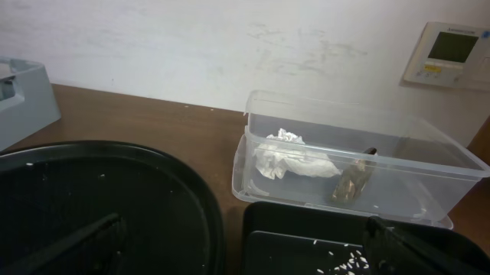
Is the tool tip left of the black tray at pixel (75, 182)?
no

From the camera, how far is the black tray at pixel (75, 182)? No need to be exact.
34 centimetres

